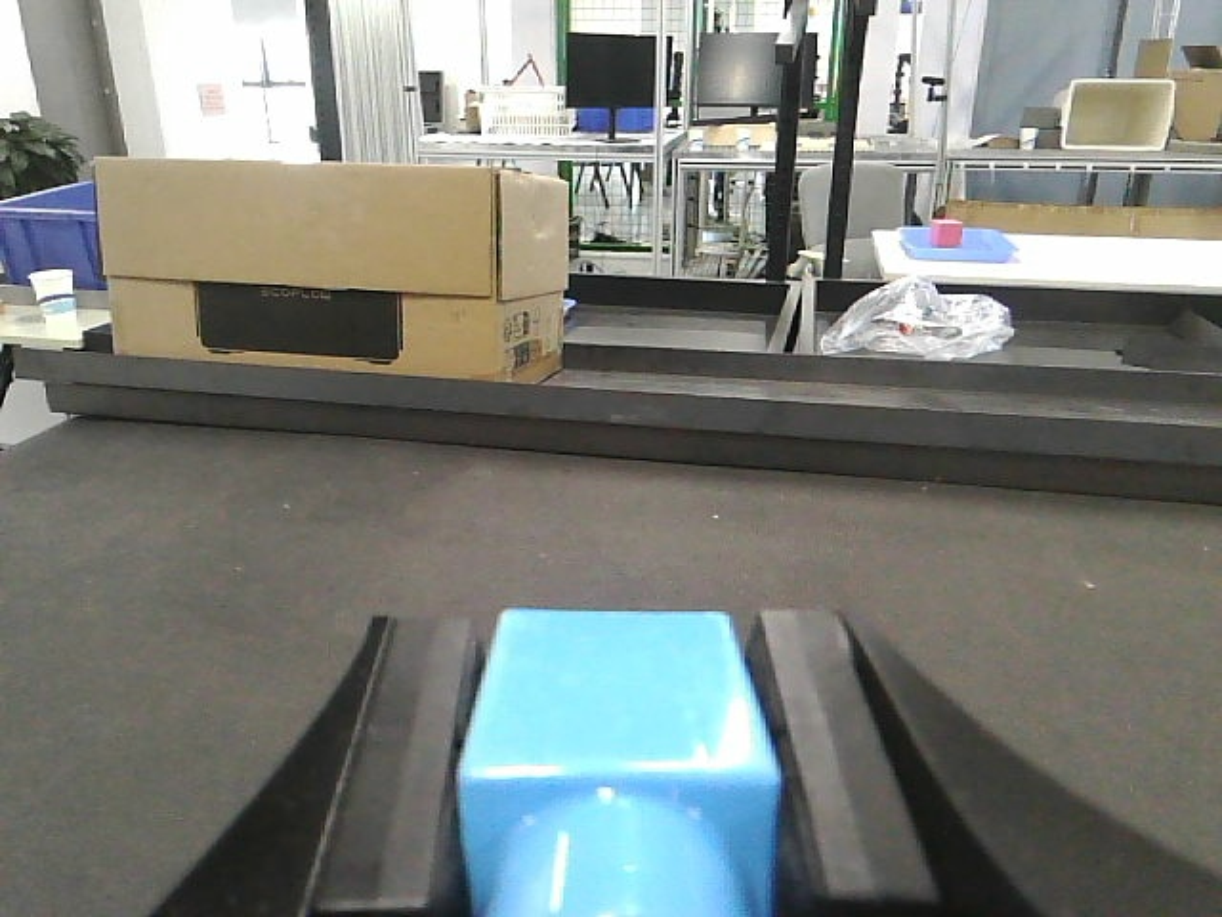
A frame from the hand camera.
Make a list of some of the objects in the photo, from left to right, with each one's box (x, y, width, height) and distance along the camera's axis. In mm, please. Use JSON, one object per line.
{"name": "blue plastic bin", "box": [0, 181, 105, 107], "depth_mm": 1645}
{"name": "white paper cup", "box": [29, 269, 47, 48], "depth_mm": 1594}
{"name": "cardboard box", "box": [97, 159, 470, 221], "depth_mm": 978}
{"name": "clear plastic bag", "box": [819, 277, 195, 84], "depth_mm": 1541}
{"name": "blue tray", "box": [899, 227, 117, 37], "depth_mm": 2076}
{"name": "pink box", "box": [930, 218, 34, 30], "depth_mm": 2091}

